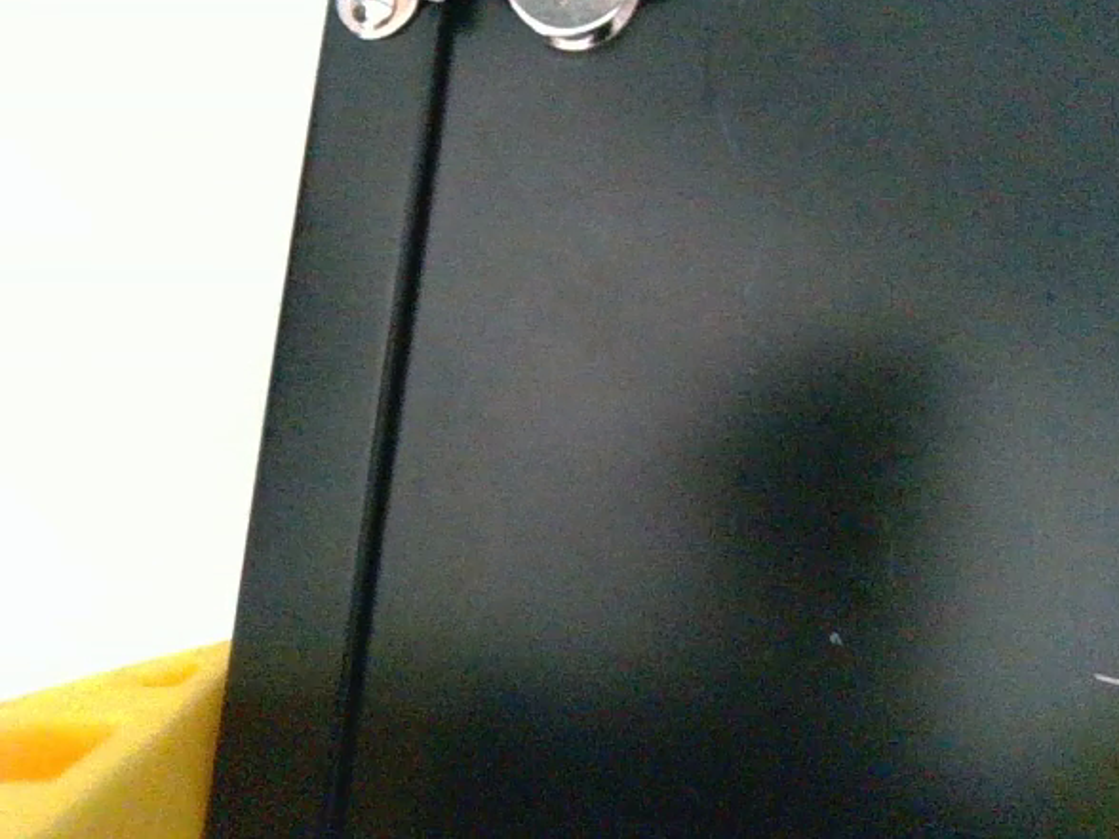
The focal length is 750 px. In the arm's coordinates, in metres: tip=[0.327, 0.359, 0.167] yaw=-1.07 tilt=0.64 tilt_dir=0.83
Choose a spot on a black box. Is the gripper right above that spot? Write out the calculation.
Black box: pixel (762, 402)
Spot straight below the gripper: (612, 666)
Gap right in the image ≈ 0.021 m
Gap up in the image ≈ 0.030 m
Image right, in the arm's axes = (cos(yaw), sin(yaw)) = (cos(-1.07), sin(-1.07)) = (0.480, -0.877)
Image up, in the arm's axes = (-sin(yaw), cos(yaw)) = (0.877, 0.480)
Move = gap right × image right + gap up × image up = 0.021 × (0.480, -0.877) + 0.030 × (0.877, 0.480) = (0.036, -0.004) m
New position = tip + move = (0.327, 0.359) + (0.036, -0.004) = (0.363, 0.355) m
Length of the move = √(0.036² + (-0.004)²) = 0.036 m
Lined up (within 0.02 m)? 0.036 ≥ 0.02, so no
